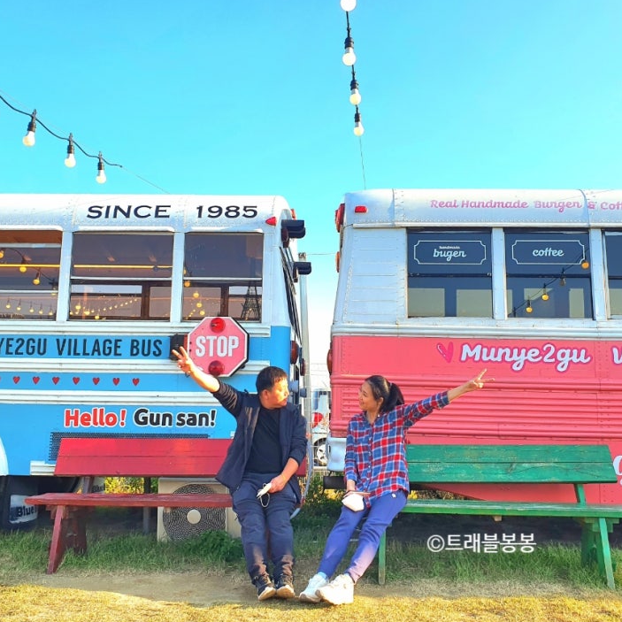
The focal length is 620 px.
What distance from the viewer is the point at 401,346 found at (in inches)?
205

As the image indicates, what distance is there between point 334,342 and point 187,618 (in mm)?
2465

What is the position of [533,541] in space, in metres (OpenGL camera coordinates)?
(1.56, -1.62, -4.32)

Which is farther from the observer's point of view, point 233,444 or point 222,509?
point 222,509

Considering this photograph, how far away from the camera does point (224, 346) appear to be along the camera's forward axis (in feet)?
17.4

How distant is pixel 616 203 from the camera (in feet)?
17.2

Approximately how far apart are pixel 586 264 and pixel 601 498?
193 cm

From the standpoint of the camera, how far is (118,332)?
17.7 ft

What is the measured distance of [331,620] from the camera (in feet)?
11.1

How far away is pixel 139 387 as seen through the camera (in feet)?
17.5

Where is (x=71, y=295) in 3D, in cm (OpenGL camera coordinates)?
(-212, 14, -545)

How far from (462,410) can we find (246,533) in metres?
2.14

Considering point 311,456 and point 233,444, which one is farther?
point 311,456

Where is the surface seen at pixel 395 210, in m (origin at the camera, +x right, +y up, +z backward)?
(0.74, 0.88, -5.38)

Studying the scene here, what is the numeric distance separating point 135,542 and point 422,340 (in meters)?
2.90

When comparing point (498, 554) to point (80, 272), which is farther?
point (80, 272)

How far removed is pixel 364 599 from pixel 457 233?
304cm

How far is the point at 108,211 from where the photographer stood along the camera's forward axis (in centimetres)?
556

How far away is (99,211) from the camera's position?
18.2 ft

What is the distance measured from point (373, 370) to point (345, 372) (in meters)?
0.24

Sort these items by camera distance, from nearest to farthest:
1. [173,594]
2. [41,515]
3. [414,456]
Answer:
[173,594] → [414,456] → [41,515]

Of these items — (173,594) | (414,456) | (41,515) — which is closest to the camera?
(173,594)

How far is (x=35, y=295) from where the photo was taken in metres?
5.53
